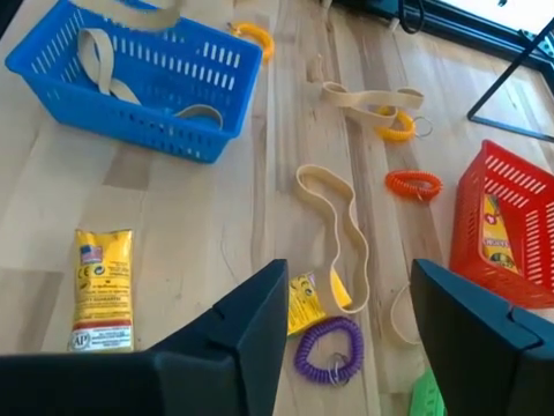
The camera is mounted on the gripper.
In a photo editor, should I drag the orange coil @ (412,183) left or right to bring it horizontally closer to the small yellow crayon packet @ (305,303)? left
Suppose the camera faces due south. Is the small yellow crayon packet @ (305,303) on the west or east side of the orange coil @ (412,183)? east
